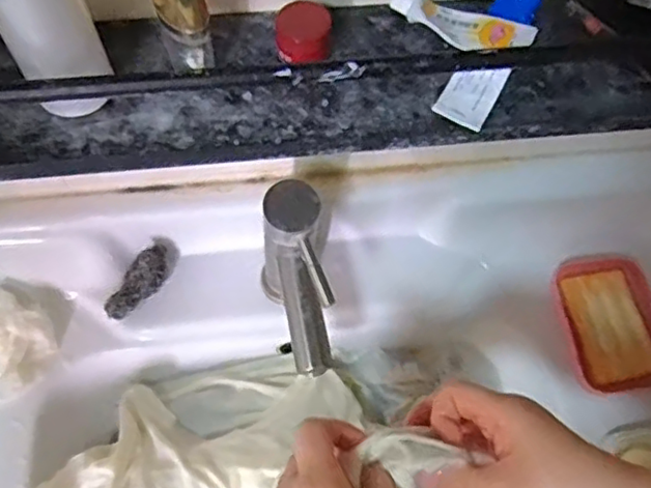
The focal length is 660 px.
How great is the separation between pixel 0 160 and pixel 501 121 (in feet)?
0.932

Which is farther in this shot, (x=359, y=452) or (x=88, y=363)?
(x=88, y=363)

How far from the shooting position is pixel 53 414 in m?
0.613

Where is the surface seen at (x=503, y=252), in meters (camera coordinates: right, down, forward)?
(0.182, 0.008, 0.674)

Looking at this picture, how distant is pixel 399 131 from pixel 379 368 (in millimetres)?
362

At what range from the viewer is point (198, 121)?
0.374 metres

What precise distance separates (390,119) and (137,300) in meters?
0.348

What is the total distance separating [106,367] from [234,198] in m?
0.207

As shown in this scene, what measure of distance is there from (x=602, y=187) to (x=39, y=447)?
59.2cm

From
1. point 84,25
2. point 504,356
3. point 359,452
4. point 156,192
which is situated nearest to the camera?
point 84,25

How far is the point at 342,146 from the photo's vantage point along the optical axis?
37.7 cm

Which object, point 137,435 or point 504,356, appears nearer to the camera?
point 137,435

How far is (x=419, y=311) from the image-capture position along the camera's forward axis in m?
0.674

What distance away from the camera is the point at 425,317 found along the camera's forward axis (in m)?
0.678

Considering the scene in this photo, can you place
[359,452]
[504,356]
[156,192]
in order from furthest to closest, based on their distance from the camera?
[504,356] → [156,192] → [359,452]

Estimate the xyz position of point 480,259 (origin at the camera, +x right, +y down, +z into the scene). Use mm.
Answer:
(160, 16, 677)

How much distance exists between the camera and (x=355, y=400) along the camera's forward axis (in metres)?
0.648

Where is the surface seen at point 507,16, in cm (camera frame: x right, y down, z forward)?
(11.0, -13.8, 39.8)

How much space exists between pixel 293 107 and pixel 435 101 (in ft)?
0.273

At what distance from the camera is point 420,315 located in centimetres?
67.7

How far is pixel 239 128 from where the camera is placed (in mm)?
372

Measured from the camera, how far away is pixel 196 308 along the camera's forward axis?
0.657 metres

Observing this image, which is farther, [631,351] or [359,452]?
[631,351]
